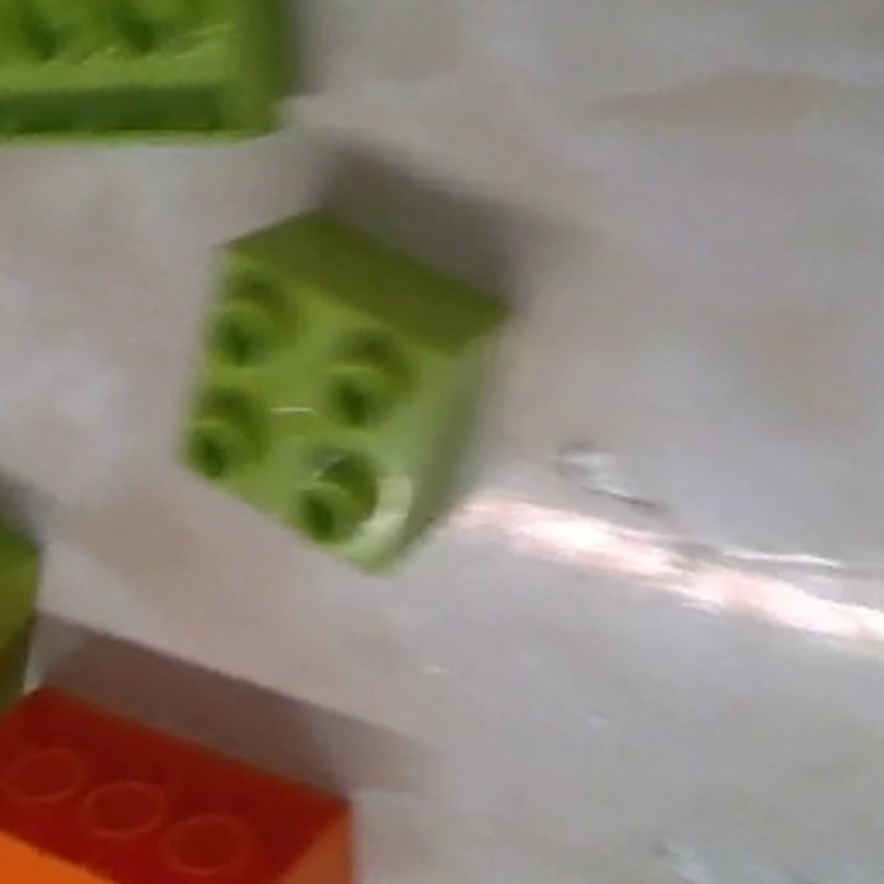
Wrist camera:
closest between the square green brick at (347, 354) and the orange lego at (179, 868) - the square green brick
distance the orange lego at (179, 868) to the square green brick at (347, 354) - 3 inches
